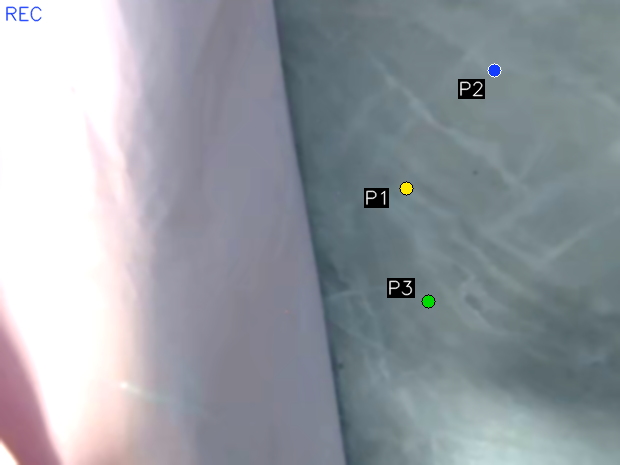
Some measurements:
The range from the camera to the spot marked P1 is 136 millimetres.
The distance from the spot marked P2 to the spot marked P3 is 55 millimetres.
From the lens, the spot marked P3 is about 135 millimetres away.
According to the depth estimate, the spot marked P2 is 126 millimetres from the camera.
